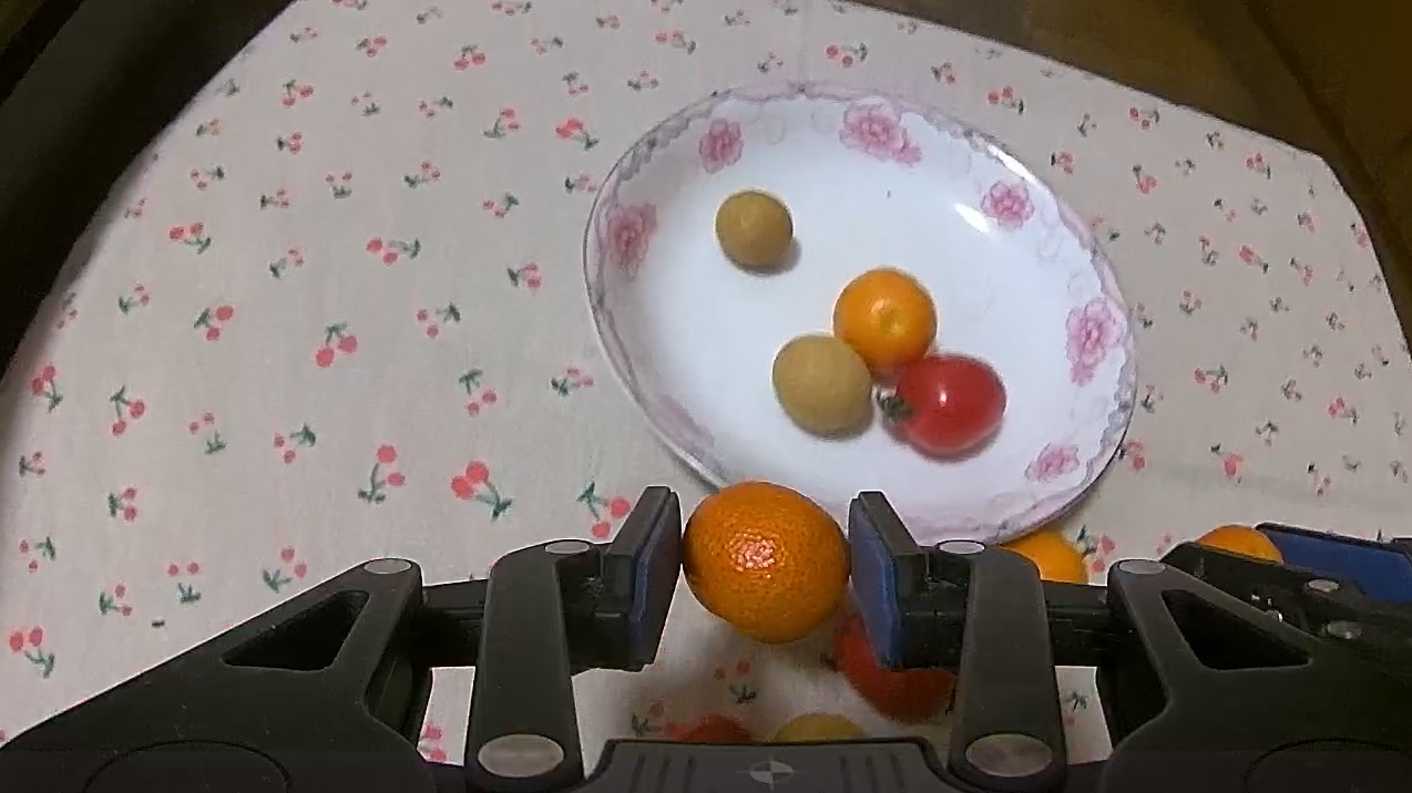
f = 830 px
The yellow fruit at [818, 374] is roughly 2.9 centimetres across.
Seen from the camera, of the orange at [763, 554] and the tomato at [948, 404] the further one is the tomato.
